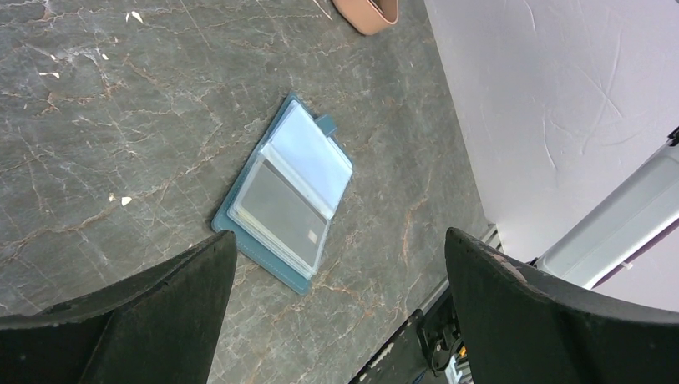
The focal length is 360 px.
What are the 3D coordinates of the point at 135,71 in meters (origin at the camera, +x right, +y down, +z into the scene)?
(-0.135, -0.080, 0.239)

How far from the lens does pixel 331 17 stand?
43.3cm

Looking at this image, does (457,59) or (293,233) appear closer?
(293,233)

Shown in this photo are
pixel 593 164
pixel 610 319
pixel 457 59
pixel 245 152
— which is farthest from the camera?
pixel 457 59

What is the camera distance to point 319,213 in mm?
332

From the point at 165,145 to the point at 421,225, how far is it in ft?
1.16

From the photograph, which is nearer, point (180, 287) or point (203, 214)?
point (180, 287)

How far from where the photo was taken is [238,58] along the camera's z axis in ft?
1.01

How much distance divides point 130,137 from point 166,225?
60mm

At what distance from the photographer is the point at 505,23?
65.3 cm

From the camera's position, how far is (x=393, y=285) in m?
0.42

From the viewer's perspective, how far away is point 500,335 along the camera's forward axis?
9.5 cm

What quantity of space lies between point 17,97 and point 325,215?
22.7 centimetres

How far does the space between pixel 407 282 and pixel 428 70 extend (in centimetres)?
38.9

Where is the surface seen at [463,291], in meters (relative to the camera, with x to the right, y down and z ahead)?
(0.043, 0.035, 0.124)

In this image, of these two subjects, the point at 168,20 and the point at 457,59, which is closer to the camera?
the point at 168,20

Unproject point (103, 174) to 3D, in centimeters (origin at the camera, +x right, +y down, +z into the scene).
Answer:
(-13.9, -1.0, 21.3)

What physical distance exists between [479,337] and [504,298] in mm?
24

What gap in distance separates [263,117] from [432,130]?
0.36 meters

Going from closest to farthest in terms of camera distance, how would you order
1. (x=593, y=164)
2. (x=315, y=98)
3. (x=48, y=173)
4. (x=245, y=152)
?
(x=48, y=173) < (x=245, y=152) < (x=315, y=98) < (x=593, y=164)

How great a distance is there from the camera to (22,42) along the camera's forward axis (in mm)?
196

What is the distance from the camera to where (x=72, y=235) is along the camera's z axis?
195mm

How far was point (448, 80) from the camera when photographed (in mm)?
732
